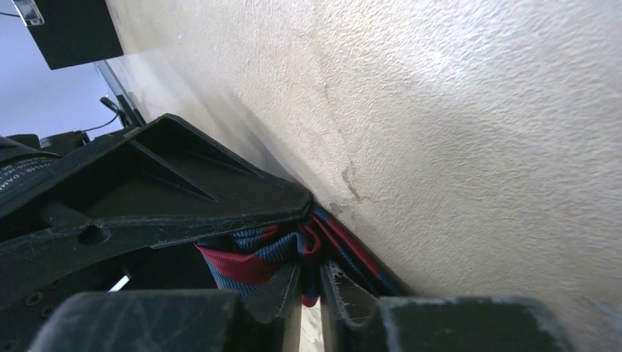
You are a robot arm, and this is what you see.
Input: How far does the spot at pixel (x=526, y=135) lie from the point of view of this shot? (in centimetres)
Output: about 6 centimetres
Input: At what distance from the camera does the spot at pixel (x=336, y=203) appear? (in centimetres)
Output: about 13 centimetres
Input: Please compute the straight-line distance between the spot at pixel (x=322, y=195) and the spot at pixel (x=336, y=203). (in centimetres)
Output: about 1 centimetre
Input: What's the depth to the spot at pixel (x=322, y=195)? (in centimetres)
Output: about 13 centimetres
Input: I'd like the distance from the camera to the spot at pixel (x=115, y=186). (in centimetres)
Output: about 13 centimetres
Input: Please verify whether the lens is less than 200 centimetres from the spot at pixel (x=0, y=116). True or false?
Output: true
